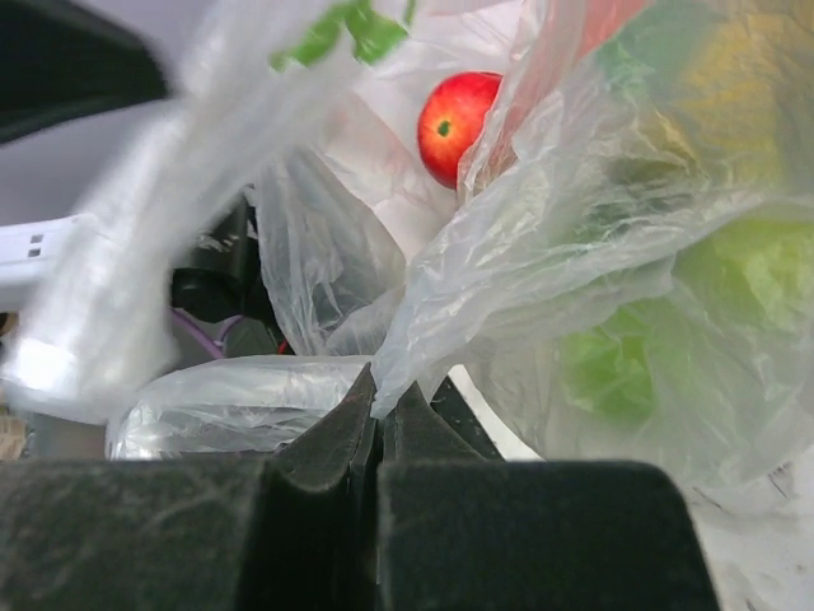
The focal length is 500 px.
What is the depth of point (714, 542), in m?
0.238
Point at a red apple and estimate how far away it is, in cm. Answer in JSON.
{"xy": [454, 120], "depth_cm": 30.5}
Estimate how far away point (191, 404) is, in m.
0.150
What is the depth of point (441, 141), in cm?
31.0
